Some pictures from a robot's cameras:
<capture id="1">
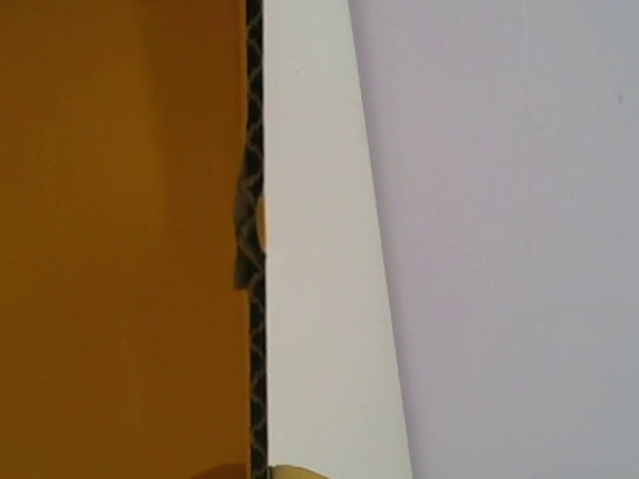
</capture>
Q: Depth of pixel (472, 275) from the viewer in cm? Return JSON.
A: {"estimate_cm": 49.7}
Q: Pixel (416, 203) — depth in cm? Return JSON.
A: {"estimate_cm": 49.9}
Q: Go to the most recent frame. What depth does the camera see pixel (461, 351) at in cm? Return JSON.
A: {"estimate_cm": 52.6}
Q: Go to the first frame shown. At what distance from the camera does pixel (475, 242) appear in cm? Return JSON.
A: {"estimate_cm": 48.7}
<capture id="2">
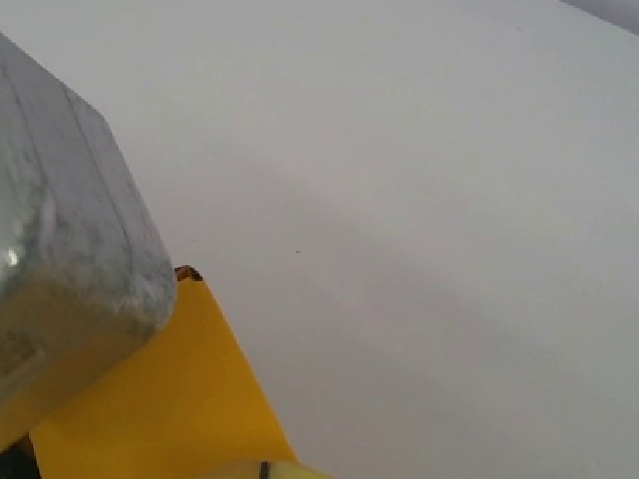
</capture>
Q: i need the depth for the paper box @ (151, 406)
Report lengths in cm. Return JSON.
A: {"estimate_cm": 10.0}
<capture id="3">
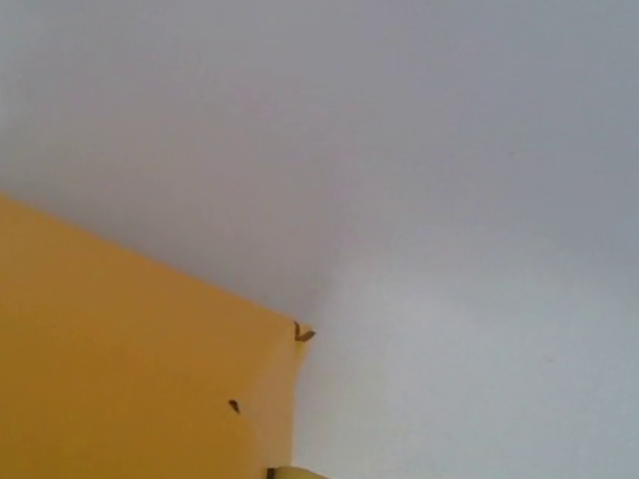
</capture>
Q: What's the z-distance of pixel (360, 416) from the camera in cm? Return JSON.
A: {"estimate_cm": 21.9}
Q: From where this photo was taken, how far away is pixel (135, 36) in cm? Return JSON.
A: {"estimate_cm": 23.6}
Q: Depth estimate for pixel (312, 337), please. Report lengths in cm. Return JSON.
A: {"estimate_cm": 22.2}
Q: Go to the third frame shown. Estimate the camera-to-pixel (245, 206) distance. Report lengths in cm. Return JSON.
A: {"estimate_cm": 22.8}
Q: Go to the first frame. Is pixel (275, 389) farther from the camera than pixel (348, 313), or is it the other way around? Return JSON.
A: {"estimate": "pixel (348, 313)"}
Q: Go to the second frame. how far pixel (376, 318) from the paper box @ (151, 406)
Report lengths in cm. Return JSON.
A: {"estimate_cm": 15.3}
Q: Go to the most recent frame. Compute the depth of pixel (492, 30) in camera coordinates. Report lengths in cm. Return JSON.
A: {"estimate_cm": 24.0}
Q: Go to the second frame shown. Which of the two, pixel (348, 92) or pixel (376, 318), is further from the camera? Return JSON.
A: {"estimate": "pixel (348, 92)"}
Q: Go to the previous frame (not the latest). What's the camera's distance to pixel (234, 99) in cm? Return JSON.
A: {"estimate_cm": 32.2}
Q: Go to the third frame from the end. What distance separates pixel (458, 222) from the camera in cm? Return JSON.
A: {"estimate_cm": 48.8}
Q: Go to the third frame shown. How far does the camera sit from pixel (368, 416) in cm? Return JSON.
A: {"estimate_cm": 21.9}
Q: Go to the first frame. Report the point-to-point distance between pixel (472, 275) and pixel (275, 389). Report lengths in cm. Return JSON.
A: {"estimate_cm": 22.3}
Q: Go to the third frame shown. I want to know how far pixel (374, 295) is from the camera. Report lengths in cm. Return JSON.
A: {"estimate_cm": 22.5}
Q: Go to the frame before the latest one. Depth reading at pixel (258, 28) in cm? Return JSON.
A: {"estimate_cm": 36.7}
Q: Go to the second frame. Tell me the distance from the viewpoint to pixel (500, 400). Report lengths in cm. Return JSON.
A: {"estimate_cm": 22.8}
